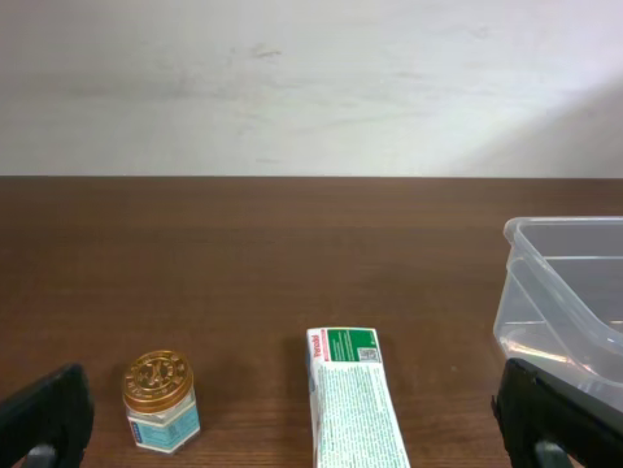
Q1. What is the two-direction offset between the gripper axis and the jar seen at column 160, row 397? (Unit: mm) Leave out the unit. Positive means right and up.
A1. -77, -114

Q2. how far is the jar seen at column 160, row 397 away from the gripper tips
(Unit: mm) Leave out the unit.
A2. 172

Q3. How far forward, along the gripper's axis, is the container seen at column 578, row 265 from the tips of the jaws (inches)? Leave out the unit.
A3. 8.3

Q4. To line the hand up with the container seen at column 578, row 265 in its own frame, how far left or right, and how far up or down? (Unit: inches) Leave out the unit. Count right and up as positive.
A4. 8.5, -3.6

